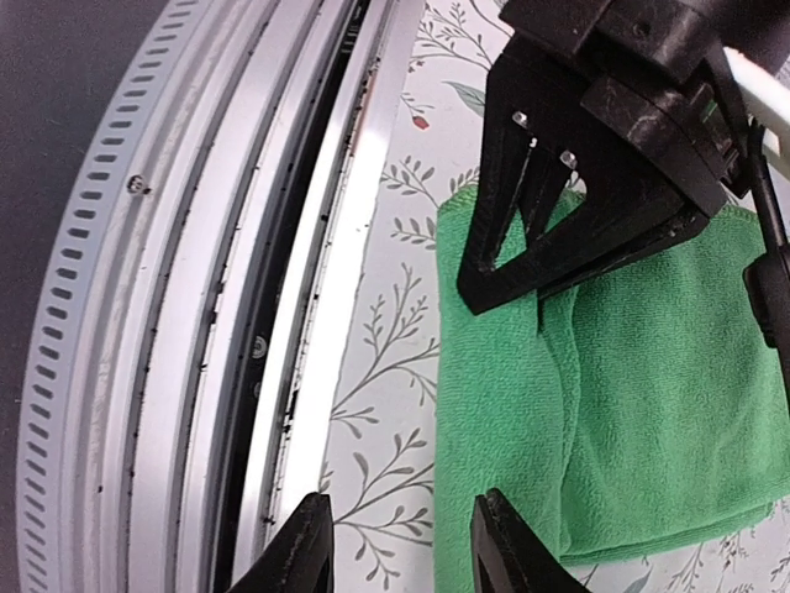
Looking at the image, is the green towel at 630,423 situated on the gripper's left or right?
Right
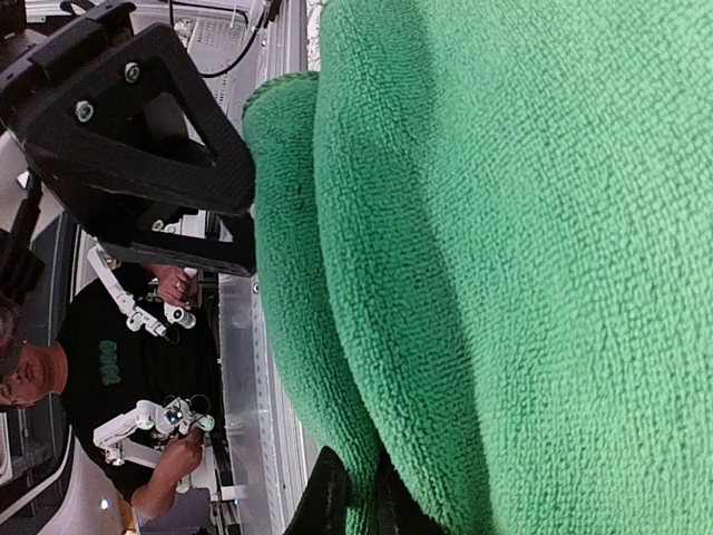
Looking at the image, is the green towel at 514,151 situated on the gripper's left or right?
Right
